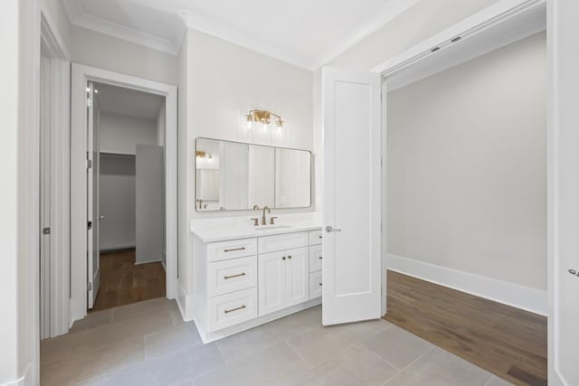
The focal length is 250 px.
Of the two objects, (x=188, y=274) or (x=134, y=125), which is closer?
(x=188, y=274)

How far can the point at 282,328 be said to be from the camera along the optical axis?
219cm

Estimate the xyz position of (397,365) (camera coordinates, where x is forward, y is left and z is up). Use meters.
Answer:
(1.71, -0.74, -1.19)

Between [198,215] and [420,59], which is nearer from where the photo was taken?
[420,59]

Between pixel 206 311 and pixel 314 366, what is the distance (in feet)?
2.94

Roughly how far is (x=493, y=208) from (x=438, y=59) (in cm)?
185

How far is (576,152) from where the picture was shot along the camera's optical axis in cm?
113

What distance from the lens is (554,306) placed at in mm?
1326

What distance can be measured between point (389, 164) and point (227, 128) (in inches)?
103

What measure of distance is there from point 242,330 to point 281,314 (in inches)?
15.9

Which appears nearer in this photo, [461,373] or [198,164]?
[461,373]

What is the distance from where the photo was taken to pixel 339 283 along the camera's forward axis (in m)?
2.25

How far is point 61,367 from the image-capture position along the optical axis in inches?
66.8

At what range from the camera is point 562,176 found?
1.24m

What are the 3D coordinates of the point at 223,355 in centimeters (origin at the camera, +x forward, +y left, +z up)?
(183, 48, -119)

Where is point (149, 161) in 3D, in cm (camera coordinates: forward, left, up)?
(441, 247, 56)

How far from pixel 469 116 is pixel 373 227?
1.97 m

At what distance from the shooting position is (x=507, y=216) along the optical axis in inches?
106

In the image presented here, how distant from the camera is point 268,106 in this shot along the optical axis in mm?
2918

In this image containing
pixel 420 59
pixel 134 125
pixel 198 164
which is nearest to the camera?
pixel 420 59

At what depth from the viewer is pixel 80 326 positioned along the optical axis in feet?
7.30

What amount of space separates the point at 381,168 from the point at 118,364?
2579 millimetres

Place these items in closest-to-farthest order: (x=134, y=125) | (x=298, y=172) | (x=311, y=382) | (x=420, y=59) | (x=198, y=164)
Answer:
1. (x=311, y=382)
2. (x=420, y=59)
3. (x=198, y=164)
4. (x=298, y=172)
5. (x=134, y=125)
